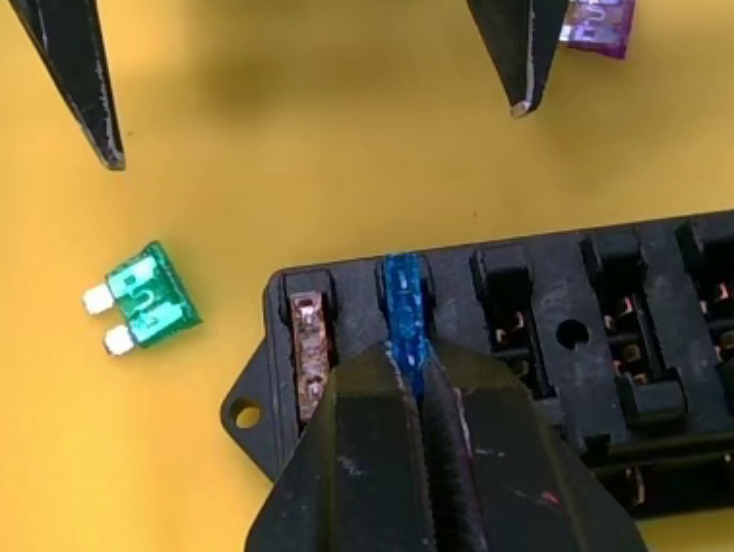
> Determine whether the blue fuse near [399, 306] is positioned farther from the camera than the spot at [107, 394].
No.
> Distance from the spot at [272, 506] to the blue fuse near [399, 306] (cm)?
Close to 4.8 cm.
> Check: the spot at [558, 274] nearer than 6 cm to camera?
No.
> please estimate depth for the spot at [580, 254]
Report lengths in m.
Estimated at 0.120 m.
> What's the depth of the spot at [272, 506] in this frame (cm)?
Depth: 6.8 cm.
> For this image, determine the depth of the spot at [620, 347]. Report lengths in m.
That's 0.115 m.
